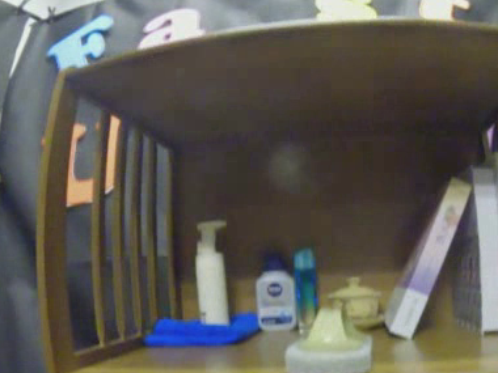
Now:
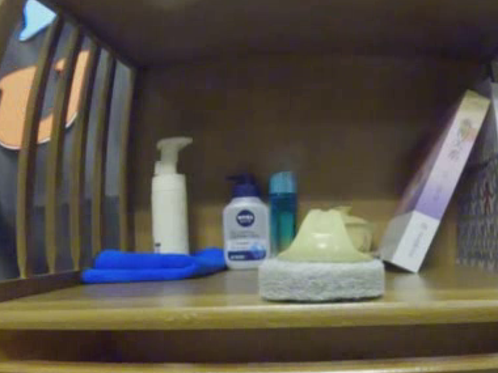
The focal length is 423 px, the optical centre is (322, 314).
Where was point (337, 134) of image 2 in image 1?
[349, 210]
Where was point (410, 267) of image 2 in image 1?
[406, 334]
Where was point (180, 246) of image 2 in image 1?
[221, 316]
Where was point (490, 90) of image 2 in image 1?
[472, 177]
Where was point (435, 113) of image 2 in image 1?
[431, 186]
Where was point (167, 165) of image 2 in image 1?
[207, 245]
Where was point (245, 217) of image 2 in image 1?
[274, 289]
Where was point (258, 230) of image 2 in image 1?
[286, 300]
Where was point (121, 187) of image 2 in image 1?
[169, 250]
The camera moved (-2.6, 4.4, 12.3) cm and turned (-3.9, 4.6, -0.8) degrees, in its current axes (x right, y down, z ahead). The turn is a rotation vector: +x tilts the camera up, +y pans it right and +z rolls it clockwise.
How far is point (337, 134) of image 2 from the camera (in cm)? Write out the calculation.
Same point in image 1: (349, 210)
Lens distortion: too large to triangulate
Depth by eye ~ 52.6 cm
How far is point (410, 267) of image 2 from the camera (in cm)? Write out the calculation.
Same point in image 1: (406, 334)
Lens distortion: too large to triangulate
Depth by eye ~ 41.3 cm
